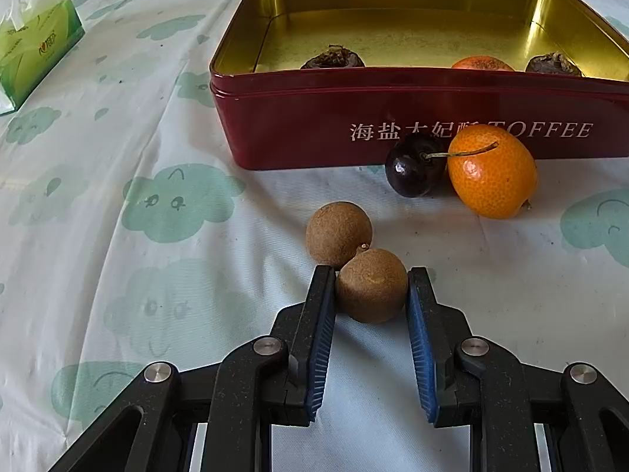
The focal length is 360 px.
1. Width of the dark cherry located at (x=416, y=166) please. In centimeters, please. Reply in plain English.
Width-wise, the dark cherry located at (x=416, y=166) comes in at 2.4 centimeters.
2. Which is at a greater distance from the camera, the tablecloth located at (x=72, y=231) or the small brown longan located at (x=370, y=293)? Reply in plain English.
Between the tablecloth located at (x=72, y=231) and the small brown longan located at (x=370, y=293), the greater distance from the camera belongs to the tablecloth.
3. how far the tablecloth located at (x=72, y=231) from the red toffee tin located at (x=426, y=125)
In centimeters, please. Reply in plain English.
The distance of the tablecloth located at (x=72, y=231) from the red toffee tin located at (x=426, y=125) is about 18.2 centimeters.
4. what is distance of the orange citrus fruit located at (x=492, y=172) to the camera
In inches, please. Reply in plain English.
Measured from the camera, the orange citrus fruit located at (x=492, y=172) is 5.2 inches away.
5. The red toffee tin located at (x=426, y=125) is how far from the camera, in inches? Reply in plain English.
The estimated depth of the red toffee tin located at (x=426, y=125) from the camera is 6.0 inches.
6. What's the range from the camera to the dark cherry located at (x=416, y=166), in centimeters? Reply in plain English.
Measured from the camera, the dark cherry located at (x=416, y=166) is 14.1 centimeters away.
